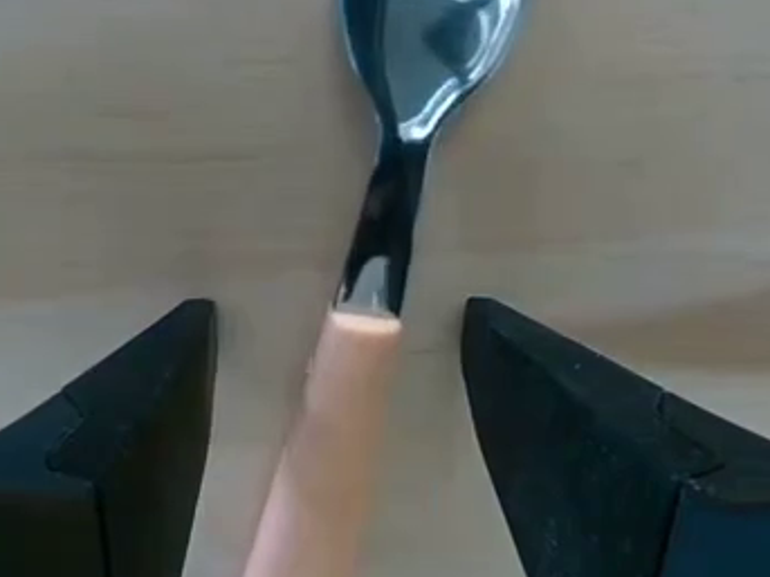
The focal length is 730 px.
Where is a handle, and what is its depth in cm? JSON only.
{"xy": [299, 573], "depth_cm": 12.7}
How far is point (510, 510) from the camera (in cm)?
9.0
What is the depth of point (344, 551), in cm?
12.6
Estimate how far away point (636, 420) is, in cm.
6.9
